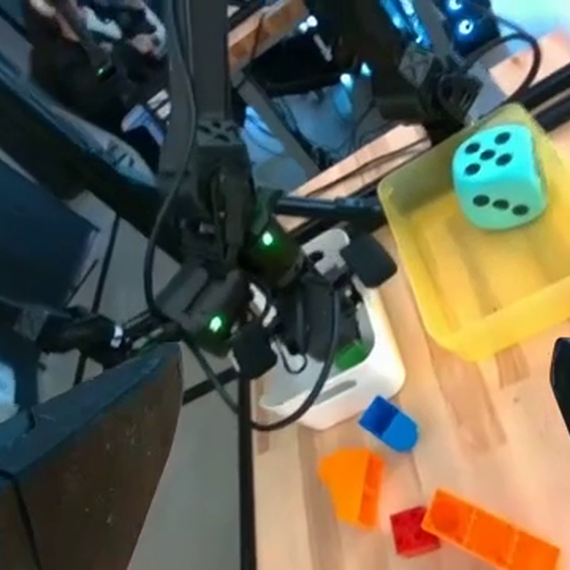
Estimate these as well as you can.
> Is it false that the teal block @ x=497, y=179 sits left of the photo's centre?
yes
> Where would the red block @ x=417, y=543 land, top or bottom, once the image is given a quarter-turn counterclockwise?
top
